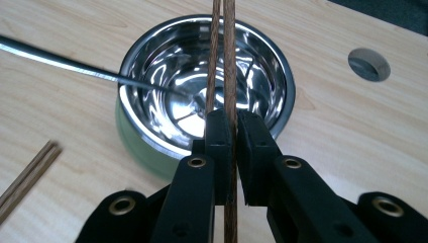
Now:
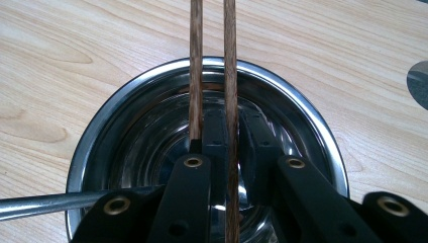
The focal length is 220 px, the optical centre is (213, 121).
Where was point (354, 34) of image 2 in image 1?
[314, 27]
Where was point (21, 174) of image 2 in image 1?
[69, 92]
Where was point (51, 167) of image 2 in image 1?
[92, 89]
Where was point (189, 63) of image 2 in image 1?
[200, 17]
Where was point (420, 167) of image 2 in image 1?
[353, 110]
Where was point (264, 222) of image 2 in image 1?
hidden
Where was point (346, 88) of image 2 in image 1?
[306, 59]
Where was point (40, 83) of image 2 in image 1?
[87, 36]
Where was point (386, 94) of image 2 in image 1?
[333, 65]
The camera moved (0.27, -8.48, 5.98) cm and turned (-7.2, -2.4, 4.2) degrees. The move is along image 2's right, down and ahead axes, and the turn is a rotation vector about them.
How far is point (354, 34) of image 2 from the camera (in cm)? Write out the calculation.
Match in image 1: (314, 27)
Lens distortion: small
Without the rotation = (314, 27) rotated by (7.2, 2.4, -4.2) degrees = (324, -19)
Shift in y = -19 - 34 = -53 px
Pixels from centre = -19 - 121 = -140 px
Depth = (focal length * move down - pixels from centre * move ahead) / shift = (220 * (-8.48) - (-140) * 5.98) / (-53) = (-1865.6 - (-837.2)) / (-53) = -1028.4 / (-53) = 19.4 cm
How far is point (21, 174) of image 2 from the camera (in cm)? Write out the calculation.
Match in image 1: (69, 92)
Lens distortion: small
Without the rotation = (69, 92) rotated by (7.2, 2.4, -4.2) degrees = (76, 75)
Shift in y = 75 - 174 = -99 px
Pixels from centre = 75 - 121 = -46 px
Depth = (focal length * move down - pixels from centre * move ahead) / shift = (220 * (-8.48) - (-46) * 5.98) / (-99) = (-1865.6 - (-275.08)) / (-99) = -1590.52 / (-99) = 16.1 cm
